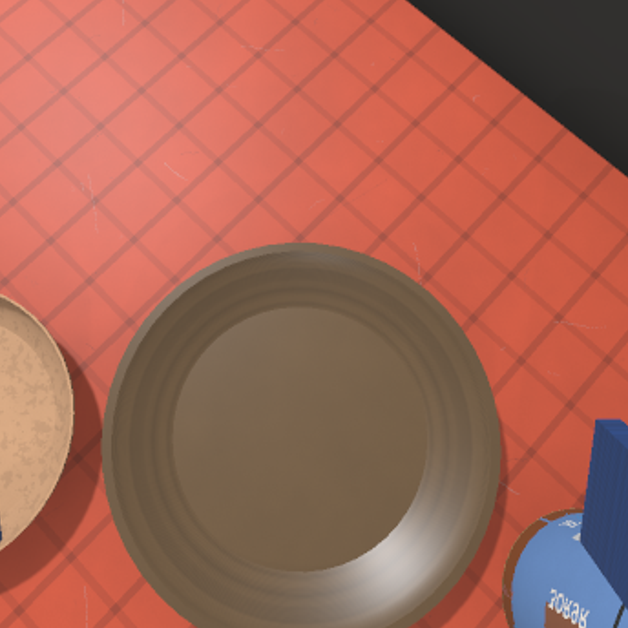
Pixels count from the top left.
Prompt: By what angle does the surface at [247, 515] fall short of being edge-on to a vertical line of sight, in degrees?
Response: 90°

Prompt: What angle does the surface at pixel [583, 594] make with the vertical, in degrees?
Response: 0°

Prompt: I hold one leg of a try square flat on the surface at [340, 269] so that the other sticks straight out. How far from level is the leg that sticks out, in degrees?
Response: 56°

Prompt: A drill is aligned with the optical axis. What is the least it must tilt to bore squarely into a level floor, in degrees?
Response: 10°

